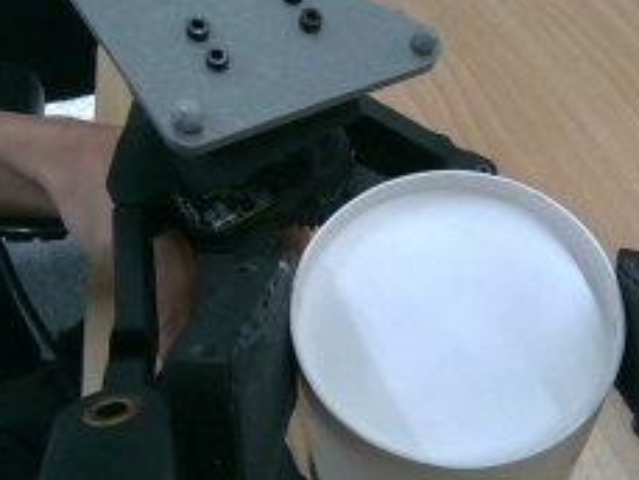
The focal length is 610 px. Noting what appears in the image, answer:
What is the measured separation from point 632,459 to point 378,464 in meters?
0.174

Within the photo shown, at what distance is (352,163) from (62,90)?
1271 millimetres

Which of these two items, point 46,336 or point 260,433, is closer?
point 260,433

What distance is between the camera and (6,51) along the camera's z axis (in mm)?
1231

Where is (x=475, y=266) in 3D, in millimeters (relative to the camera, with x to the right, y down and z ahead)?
(25, 4, 94)

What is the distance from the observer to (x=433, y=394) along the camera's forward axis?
0.272ft

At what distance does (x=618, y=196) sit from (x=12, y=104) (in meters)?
0.352

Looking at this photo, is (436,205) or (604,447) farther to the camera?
(604,447)

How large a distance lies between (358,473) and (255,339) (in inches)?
1.09

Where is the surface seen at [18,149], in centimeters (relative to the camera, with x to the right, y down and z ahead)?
(-11.1, -3.4, 24.4)

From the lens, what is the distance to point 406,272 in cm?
9.5

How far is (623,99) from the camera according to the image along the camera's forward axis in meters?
0.340

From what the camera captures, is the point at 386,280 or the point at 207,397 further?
the point at 386,280

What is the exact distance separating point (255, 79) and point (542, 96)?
27.3 cm

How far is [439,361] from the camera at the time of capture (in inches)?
3.39

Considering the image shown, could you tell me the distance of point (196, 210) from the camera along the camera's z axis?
0.166 metres

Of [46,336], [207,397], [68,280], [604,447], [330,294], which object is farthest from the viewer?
[68,280]

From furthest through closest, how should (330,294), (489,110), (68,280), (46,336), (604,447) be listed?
(68,280)
(46,336)
(489,110)
(604,447)
(330,294)

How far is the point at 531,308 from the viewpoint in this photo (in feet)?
0.291

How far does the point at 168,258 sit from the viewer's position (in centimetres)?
17.9

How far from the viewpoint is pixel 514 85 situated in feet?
1.198

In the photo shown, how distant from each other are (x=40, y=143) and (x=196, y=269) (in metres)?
0.104

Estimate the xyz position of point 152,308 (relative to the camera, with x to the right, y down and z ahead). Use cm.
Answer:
(-4.0, 1.7, 15.2)
